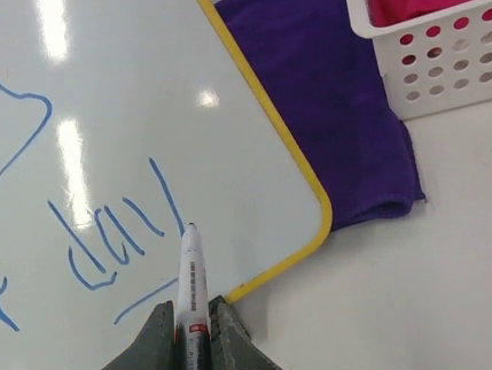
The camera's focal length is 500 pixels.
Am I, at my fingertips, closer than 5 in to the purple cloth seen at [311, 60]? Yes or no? no
